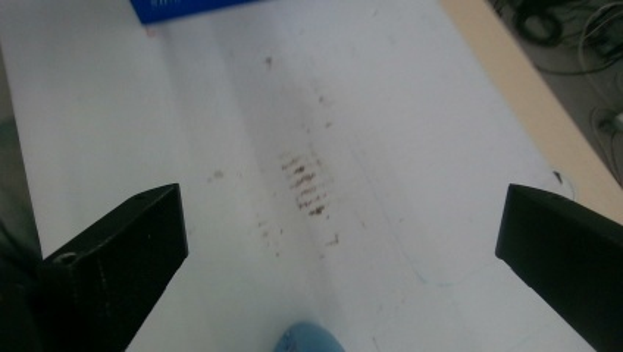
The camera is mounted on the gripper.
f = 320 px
depth to the point at 207,192:
30.7 cm
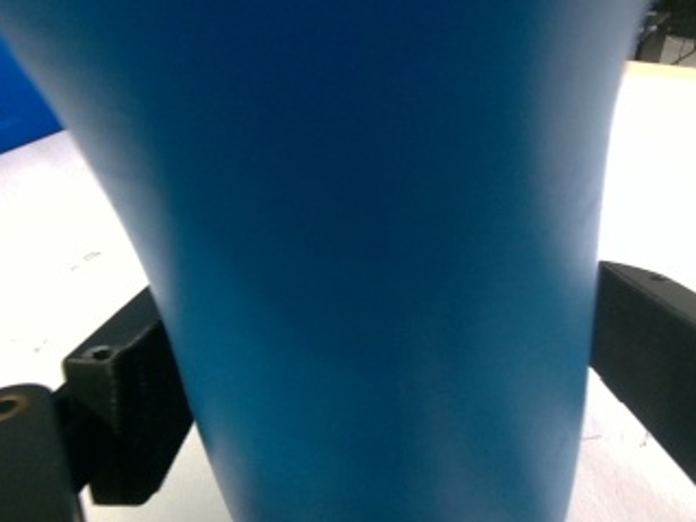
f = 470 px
depth to the point at 14,118:
36.0 cm
